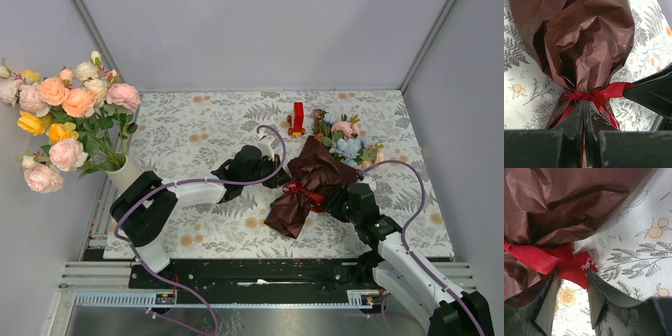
Question: What lateral correction lines the TCP up with the red ribbon at (527,253)? (Unit: centimeters)
Answer: Left: 4.2 cm.

Question: How far does the hand have to reach forward to get level with the red ribbon at (527,253)? (Unit: centimeters)
Answer: 1.2 cm.

